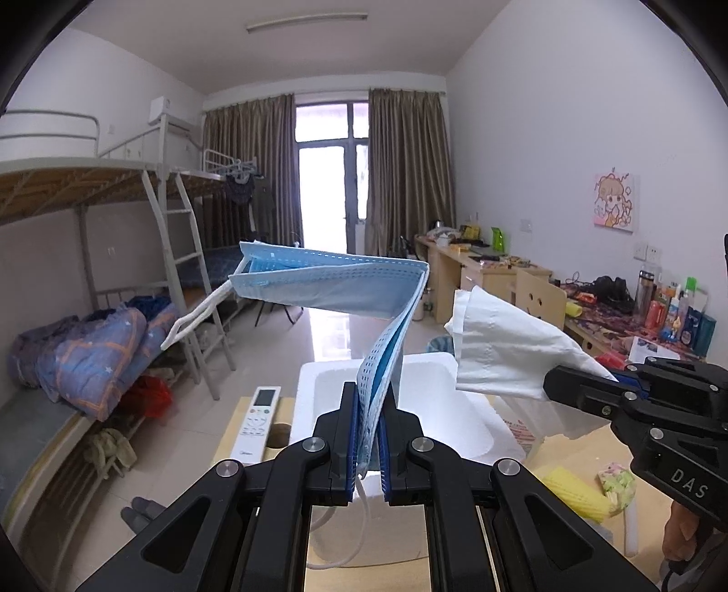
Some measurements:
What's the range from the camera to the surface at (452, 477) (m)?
0.063 m
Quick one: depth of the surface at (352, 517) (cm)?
15.6 cm
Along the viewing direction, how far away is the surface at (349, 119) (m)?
2.984 m
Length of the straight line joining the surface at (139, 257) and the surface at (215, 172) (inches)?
44.2 in
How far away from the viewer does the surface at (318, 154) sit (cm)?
316.4 cm
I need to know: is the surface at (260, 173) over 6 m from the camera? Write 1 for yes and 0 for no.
0
